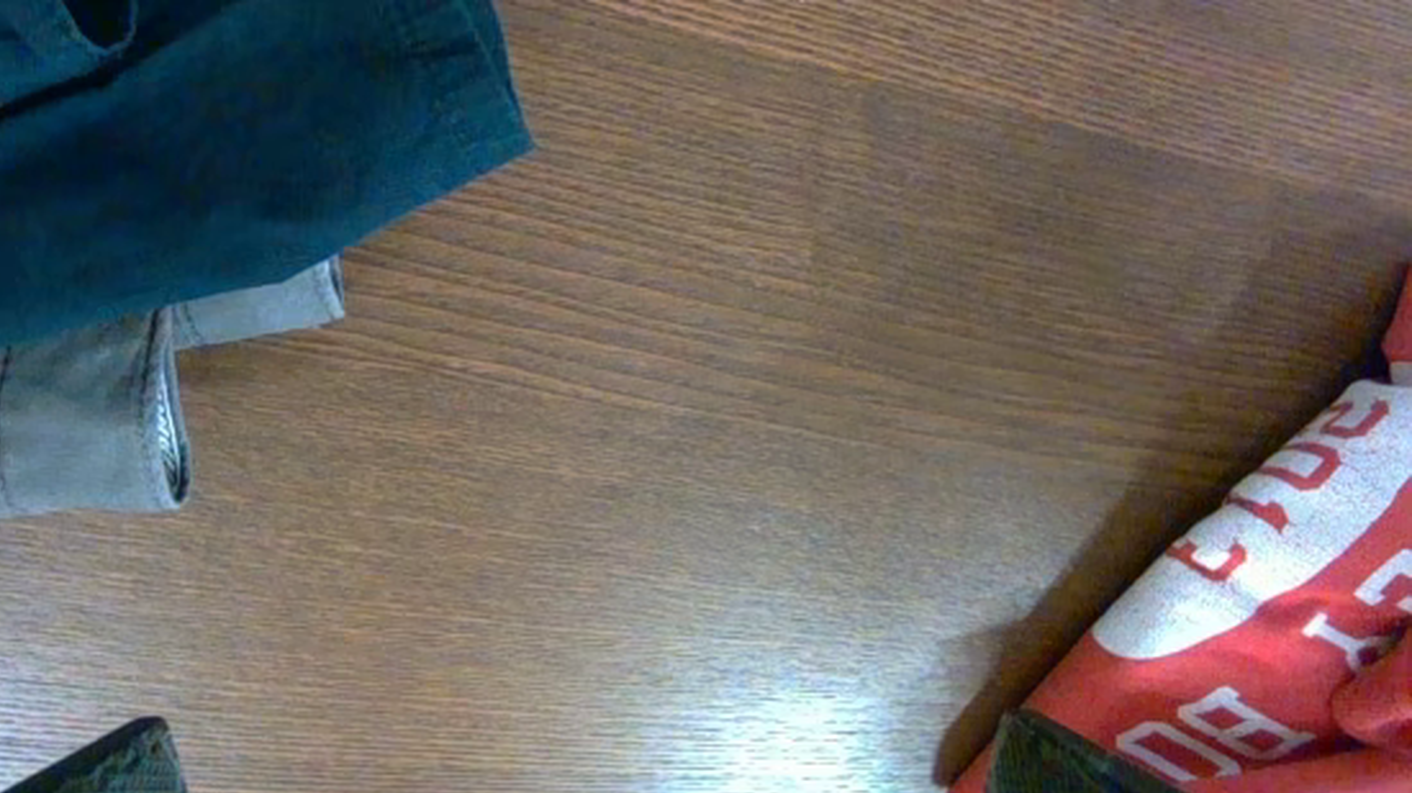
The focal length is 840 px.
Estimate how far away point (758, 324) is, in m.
0.248
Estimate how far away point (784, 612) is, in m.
0.275
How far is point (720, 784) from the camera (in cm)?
29.0
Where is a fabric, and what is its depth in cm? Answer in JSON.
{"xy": [39, 432], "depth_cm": 18.2}
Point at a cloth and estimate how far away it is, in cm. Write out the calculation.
Pixel: (278, 119)
Opposite edges: (92, 73), (157, 305)
Size in pixels = √((157 - 92)² + (305 - 73)²) = 241 px
True size ≈ 4.5 cm
Depth = focal length · true size / size in pixels = 840 · 4.5 / 241 = 15.7 cm
